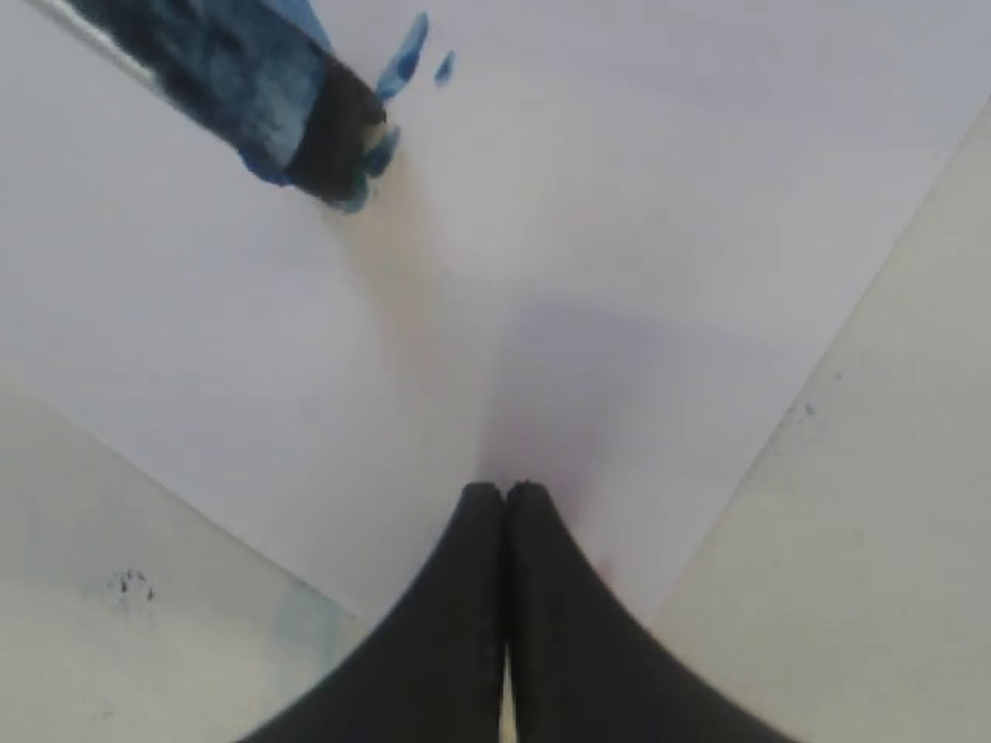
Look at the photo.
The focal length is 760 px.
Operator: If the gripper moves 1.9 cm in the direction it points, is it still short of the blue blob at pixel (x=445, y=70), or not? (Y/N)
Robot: Y.
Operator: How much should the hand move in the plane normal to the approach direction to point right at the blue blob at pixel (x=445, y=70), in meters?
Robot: Left by 0.01 m, then up by 0.07 m.
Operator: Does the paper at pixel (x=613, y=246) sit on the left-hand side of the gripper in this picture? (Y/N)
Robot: N.
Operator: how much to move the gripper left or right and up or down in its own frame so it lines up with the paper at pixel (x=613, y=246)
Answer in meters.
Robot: Right by 0.02 m, then up by 0.04 m.
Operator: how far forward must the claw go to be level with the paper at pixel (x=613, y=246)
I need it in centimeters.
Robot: 3 cm.
